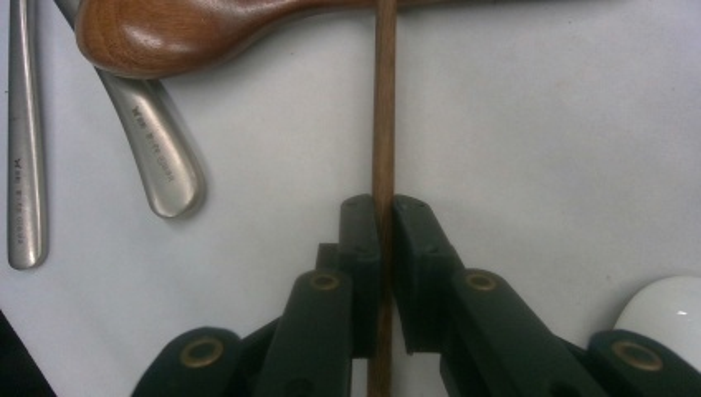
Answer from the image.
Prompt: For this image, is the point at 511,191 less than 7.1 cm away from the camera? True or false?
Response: false

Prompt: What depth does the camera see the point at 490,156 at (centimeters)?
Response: Roughly 11.1 cm.

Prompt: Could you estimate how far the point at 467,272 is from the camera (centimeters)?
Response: Its depth is about 7.1 cm.

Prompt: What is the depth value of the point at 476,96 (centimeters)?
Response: It's about 11.4 cm away.

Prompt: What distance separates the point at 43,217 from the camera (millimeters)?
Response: Estimated at 127 mm.

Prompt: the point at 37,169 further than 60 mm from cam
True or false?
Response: true

